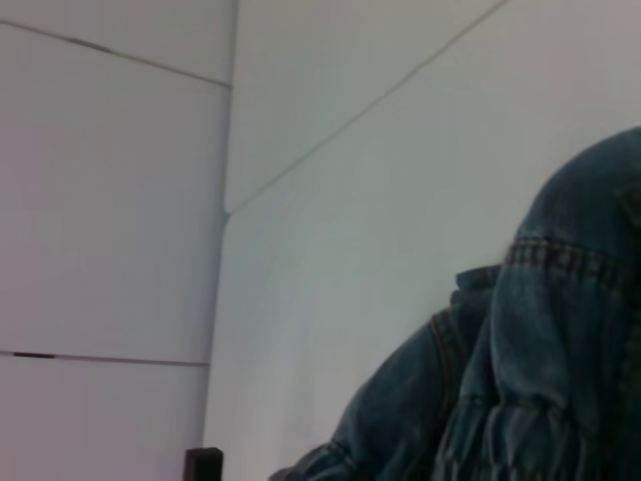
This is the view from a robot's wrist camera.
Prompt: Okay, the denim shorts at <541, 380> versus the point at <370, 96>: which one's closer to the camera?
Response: the denim shorts at <541, 380>

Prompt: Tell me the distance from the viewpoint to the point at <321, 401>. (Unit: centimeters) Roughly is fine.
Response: roughly 51 cm

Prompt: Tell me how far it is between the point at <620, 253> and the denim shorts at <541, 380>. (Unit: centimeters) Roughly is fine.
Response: roughly 5 cm

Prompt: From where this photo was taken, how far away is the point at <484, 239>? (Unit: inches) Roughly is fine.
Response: roughly 14 in

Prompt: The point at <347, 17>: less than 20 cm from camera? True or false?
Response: false

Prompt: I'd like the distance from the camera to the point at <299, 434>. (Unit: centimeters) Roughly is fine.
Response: roughly 53 cm

